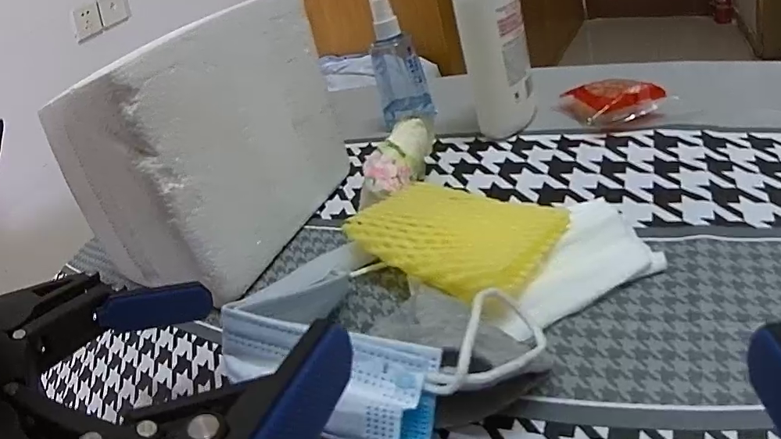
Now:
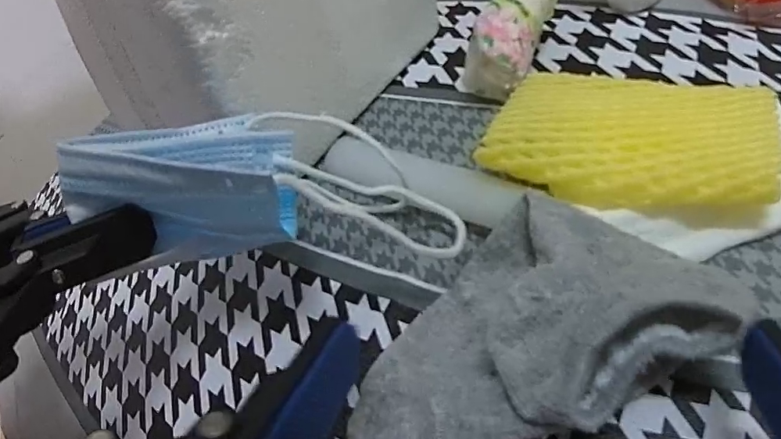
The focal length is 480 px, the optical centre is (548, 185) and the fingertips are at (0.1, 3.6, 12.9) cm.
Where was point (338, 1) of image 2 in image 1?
[265, 155]
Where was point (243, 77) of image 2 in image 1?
[198, 216]
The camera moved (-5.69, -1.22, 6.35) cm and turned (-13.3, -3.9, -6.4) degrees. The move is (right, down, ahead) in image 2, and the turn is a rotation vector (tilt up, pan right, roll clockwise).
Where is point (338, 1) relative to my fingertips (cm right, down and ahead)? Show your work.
In image 1: (265, 155)
Lens distortion: too large to triangulate
Depth ≈ 20.6 cm
Right of the camera ≈ -10.2 cm
Down from the camera ≈ -9.0 cm
Offset = (right, down, depth) − fingertips = (-10.2, -9.0, 20.6) − (0.1, 3.6, 12.9) = (-10.3, -12.6, 7.7) cm
Between the fingers? no
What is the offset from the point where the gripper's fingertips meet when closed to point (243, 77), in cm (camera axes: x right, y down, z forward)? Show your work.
In image 1: (198, 216)
Lens distortion: too large to triangulate
Depth ≈ 16.2 cm
Right of the camera ≈ -12.3 cm
Down from the camera ≈ -4.4 cm
Offset = (right, down, depth) − fingertips = (-12.3, -4.4, 16.2) − (0.1, 3.6, 12.9) = (-12.4, -8.0, 3.3) cm
Between the fingers? no
